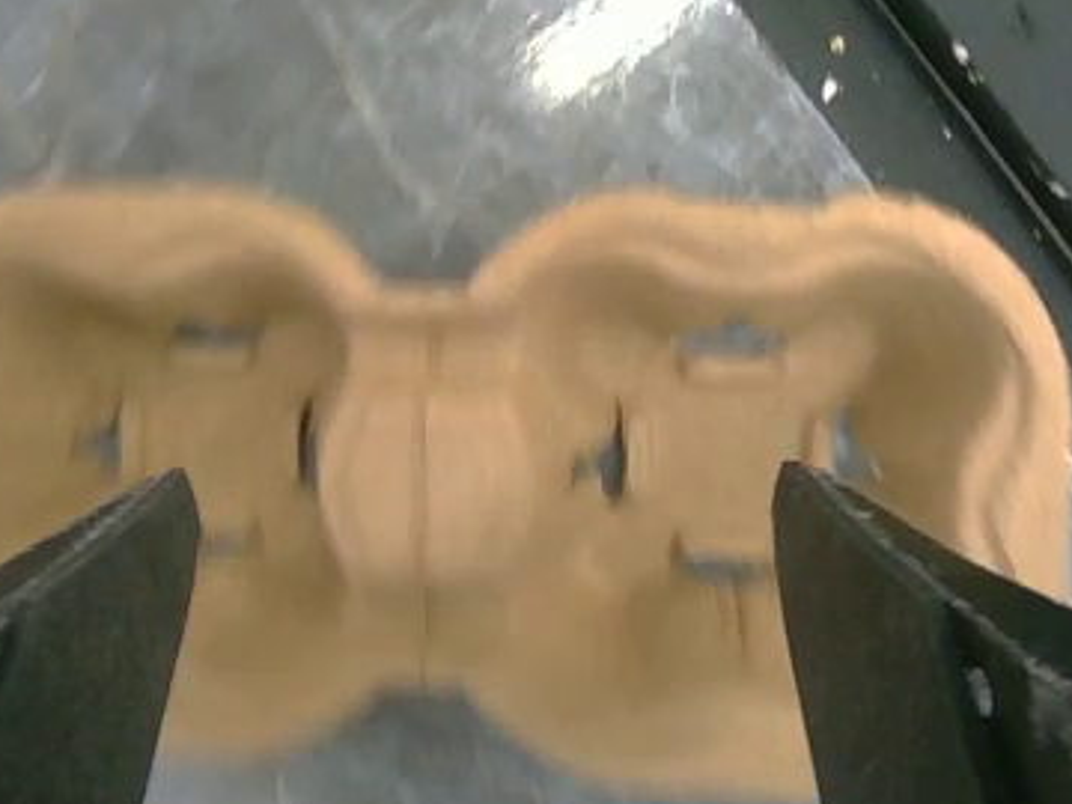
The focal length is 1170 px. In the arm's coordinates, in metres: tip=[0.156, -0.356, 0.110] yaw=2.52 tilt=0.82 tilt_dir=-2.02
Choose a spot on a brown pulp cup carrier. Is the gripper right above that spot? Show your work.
Brown pulp cup carrier: pixel (489, 483)
Going straight down, the gripper lands at: (550, 433)
Error right in the image ≈ -0.009 m
Error up in the image ≈ -0.008 m
Image right, in the arm's axes = (cos(yaw), sin(yaw)) = (cos(2.52), sin(2.52)) = (-0.813, 0.582)
Image up, in the arm's axes = (-sin(yaw), cos(yaw)) = (-0.582, -0.813)
Move = error right × image right + error up × image up = -0.009 × (-0.813, 0.582) + (-0.008) × (-0.582, -0.813) = (0.012, 0.001) m
Target = tip + move = (0.156, -0.356) + (0.012, 0.001) = (0.168, -0.355) m
Distance to move = √(0.012² + 0.001²) = 0.012 m
Lined up (within 0.02 m)? 0.012 < 0.02, so yes
